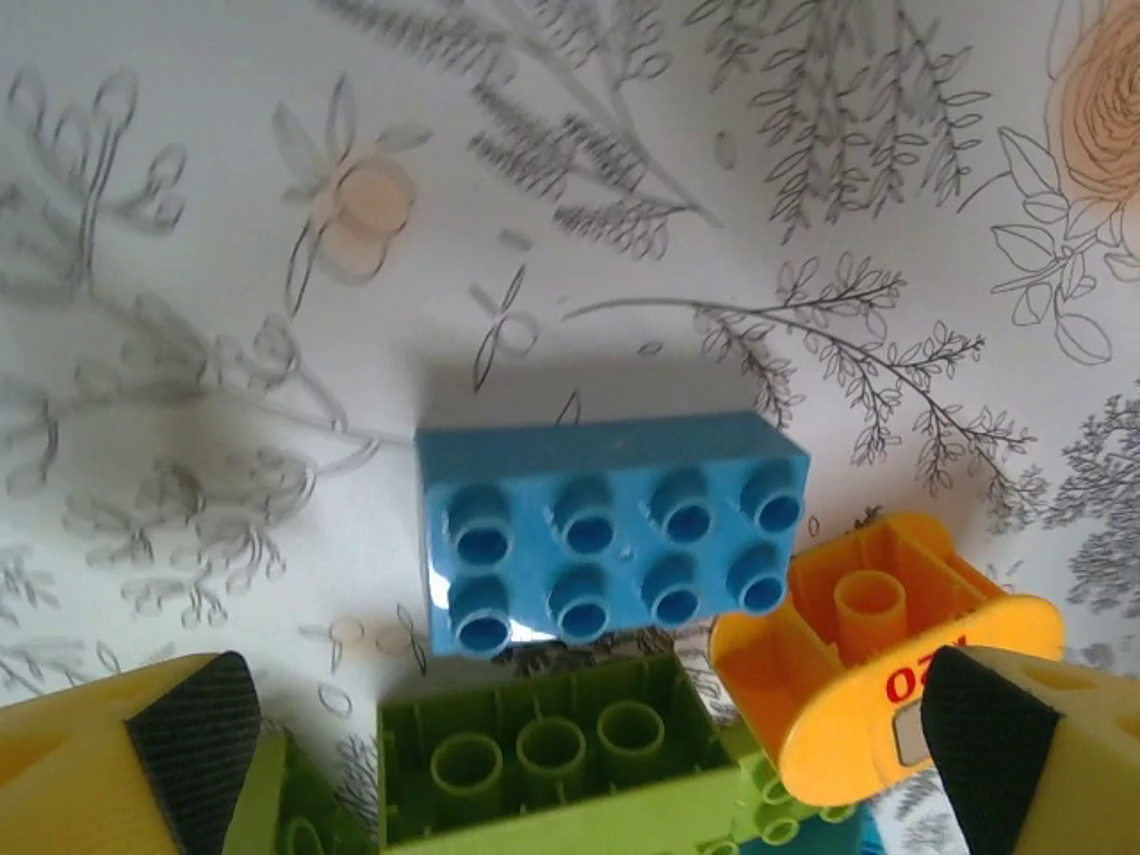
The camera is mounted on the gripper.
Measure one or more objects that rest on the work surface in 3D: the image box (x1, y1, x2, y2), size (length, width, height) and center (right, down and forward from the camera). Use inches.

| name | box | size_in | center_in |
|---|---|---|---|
| blue toy brick | [417, 413, 809, 657] | [2.4, 1.2, 0.9] | [0.3, 0.6, 4.7] |

